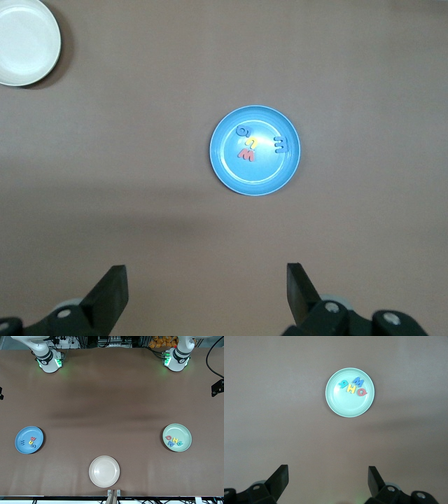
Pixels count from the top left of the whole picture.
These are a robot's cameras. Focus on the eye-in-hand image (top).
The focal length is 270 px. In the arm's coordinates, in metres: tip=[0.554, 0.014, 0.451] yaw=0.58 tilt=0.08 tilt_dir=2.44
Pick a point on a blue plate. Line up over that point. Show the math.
Blue plate: pixel (230, 168)
Where the gripper would land: (223, 186)
Gap right in the picture ≈ 0.017 m
Gap up in the picture ≈ 0.042 m
Picture right, in the arm's axes = (cos(yaw), sin(yaw)) = (cos(0.58), sin(0.58)) = (0.836, 0.548)
Picture up, in the arm's axes = (-sin(yaw), cos(yaw)) = (-0.548, 0.836)
Move = gap right * picture right + gap up * picture up = 0.017 * (0.836, 0.548) + 0.042 * (-0.548, 0.836) = (-0.009, 0.044) m
Target = tip + move = (0.554, 0.014) + (-0.009, 0.044) = (0.545, 0.058) m
Length of the move = sqrt((-0.009)^2 + 0.044^2) = 0.045 m
Lined up to begin with (within 0.02 m)? 0.045 >= 0.02, so no
